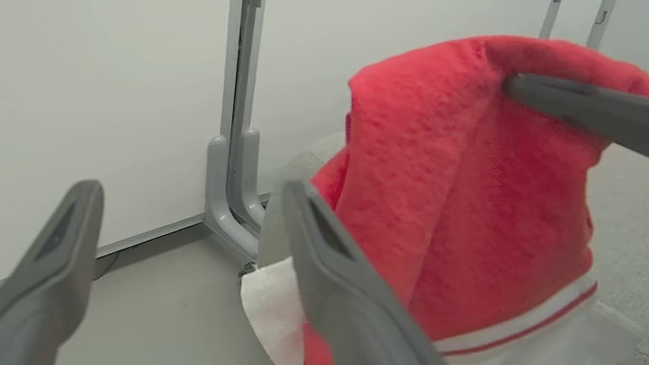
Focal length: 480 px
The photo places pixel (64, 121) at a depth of 0.62 m.
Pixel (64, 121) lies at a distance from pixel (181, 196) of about 0.28 m.
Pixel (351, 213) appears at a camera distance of 0.19 m.
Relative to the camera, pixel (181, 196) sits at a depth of 0.86 m.
